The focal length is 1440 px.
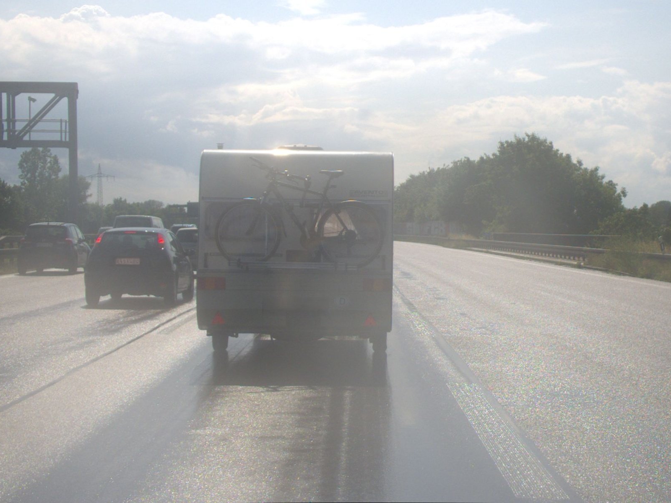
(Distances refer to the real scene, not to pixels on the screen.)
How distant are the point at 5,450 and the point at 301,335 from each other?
21.2 feet

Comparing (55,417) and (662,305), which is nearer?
(55,417)

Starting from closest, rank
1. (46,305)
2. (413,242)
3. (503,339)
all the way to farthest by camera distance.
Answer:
(413,242) → (503,339) → (46,305)

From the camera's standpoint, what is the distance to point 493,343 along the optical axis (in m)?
18.7

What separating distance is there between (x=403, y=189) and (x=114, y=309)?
1107 centimetres

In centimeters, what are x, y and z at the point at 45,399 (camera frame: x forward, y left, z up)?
(1269, 255, -129)

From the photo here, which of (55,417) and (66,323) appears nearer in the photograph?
(55,417)

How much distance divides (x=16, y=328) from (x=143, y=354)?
460 centimetres

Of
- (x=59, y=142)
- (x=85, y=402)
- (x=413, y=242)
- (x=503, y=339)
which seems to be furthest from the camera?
(x=59, y=142)

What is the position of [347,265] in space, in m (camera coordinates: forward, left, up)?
(15.00, -0.12, -0.15)

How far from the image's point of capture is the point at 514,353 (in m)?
17.5

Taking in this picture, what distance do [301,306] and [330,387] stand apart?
0.94 metres

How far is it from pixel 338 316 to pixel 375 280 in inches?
21.7

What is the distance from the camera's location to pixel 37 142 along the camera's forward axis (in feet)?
214

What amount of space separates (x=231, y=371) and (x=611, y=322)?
30.8 ft

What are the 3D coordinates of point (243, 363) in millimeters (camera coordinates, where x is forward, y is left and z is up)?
(15504, 986, -1196)

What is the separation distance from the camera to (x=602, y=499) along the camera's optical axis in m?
8.06

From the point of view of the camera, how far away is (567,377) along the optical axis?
1477 cm

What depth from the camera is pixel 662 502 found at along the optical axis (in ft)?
26.4

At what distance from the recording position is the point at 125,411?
466 inches

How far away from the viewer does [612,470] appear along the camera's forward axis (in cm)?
902

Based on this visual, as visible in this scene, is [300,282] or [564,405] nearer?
[564,405]

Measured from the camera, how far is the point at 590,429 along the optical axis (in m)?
11.1
